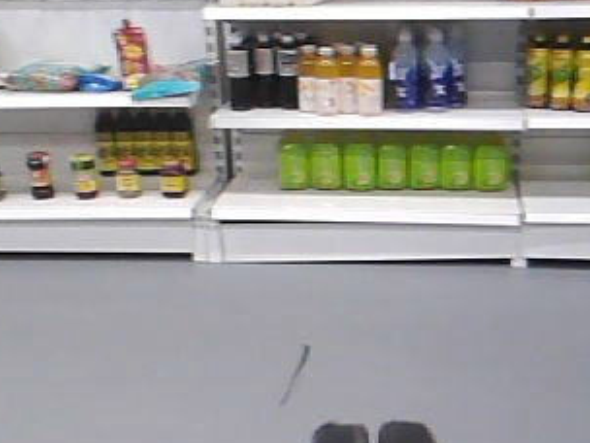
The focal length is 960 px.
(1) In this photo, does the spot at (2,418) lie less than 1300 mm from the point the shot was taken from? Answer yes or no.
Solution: no
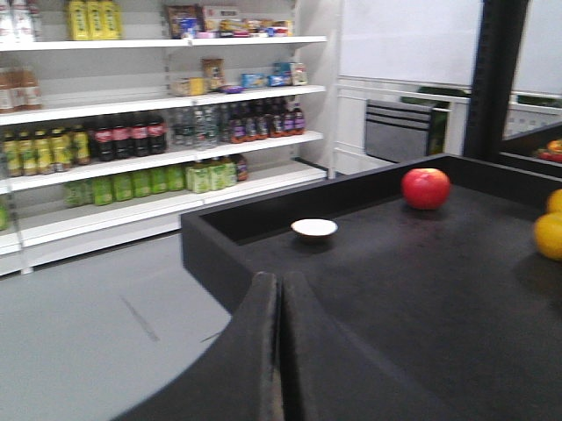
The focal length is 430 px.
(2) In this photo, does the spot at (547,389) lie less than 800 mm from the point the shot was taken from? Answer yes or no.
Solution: yes
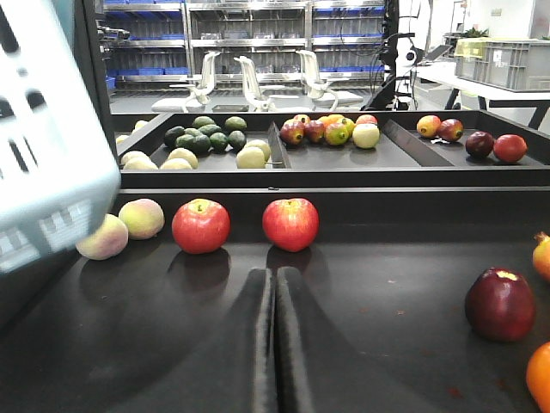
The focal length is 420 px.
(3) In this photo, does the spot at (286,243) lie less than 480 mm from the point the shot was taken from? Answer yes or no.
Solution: no
